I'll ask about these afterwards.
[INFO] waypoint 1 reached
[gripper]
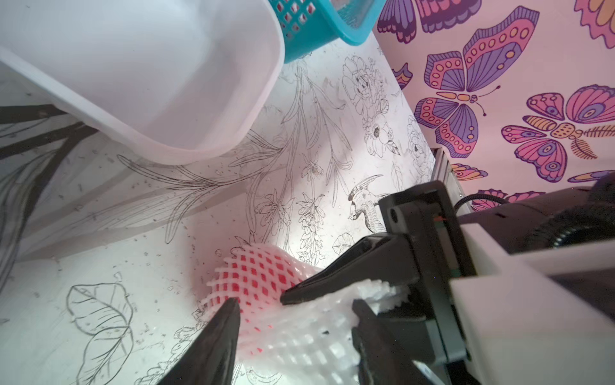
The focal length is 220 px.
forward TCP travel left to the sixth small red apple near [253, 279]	1.9 inches
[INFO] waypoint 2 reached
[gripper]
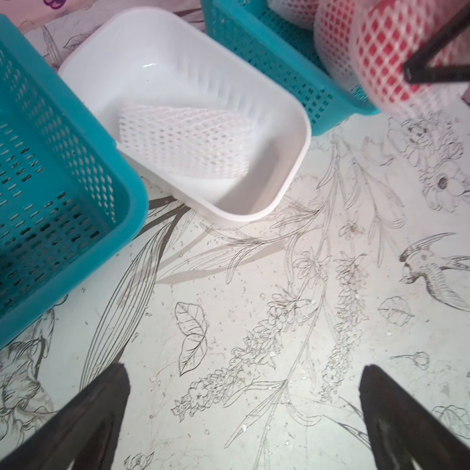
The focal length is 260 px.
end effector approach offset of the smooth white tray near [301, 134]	9.8 inches
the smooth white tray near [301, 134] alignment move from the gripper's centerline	right by 2.5 inches and up by 1.7 inches
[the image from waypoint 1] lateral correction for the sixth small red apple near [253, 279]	left by 1.3 inches
